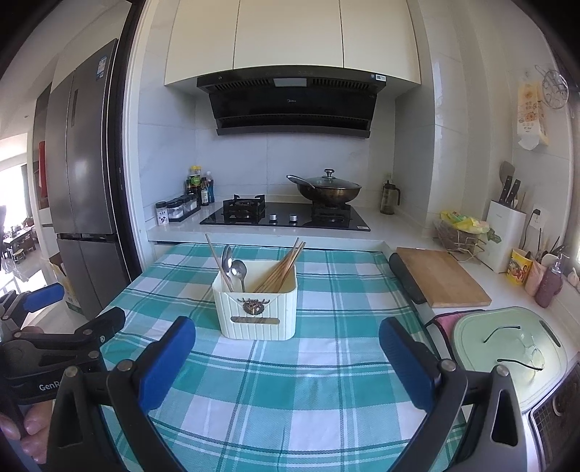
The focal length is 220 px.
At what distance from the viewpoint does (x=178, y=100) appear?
3.043ft

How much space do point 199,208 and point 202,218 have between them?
21.2 centimetres

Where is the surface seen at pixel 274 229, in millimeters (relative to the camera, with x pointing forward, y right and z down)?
(892, -47, -85)

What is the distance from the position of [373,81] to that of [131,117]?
105.2 centimetres

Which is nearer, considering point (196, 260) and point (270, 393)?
point (270, 393)

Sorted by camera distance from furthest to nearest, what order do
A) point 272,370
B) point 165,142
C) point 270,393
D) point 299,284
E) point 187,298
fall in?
point 165,142 → point 299,284 → point 187,298 → point 272,370 → point 270,393

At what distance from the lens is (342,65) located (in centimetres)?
69.9

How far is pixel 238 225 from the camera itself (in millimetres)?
935

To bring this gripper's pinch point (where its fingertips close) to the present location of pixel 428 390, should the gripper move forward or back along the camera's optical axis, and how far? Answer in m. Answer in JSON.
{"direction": "back", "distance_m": 0.068}

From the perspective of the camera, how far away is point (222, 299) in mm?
395

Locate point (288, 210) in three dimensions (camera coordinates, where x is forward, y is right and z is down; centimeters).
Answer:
(113.9, 0.9, -20.7)

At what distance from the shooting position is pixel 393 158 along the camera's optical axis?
3.863ft

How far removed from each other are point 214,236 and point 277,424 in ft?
2.394

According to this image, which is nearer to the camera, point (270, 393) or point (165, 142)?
point (270, 393)

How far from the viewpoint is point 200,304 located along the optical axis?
0.539 metres

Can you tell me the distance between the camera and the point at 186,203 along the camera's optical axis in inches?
42.06

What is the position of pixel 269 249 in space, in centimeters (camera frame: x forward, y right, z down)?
(83.5, -6.1, -0.4)

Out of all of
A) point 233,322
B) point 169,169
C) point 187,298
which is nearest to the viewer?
point 233,322

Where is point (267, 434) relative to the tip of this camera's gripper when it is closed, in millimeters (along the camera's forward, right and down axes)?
(121, -29, 238)

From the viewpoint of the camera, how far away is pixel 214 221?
3.179ft

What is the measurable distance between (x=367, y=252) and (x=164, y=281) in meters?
0.728

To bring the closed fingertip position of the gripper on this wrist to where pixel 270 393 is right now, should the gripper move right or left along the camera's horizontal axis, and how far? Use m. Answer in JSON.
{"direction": "left", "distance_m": 0.028}

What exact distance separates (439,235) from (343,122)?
0.769 m

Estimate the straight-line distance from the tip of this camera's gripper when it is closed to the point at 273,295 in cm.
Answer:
26.5

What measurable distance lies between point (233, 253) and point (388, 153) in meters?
1.086

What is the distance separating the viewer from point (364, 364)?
0.374 m

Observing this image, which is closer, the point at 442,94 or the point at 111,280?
the point at 442,94
